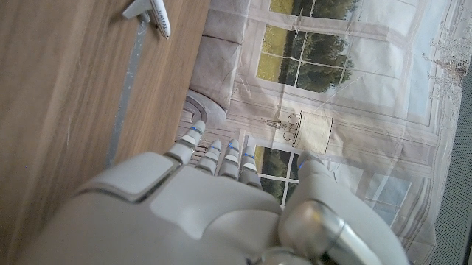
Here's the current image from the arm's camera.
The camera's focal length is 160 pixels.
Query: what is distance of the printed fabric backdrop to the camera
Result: 487 mm
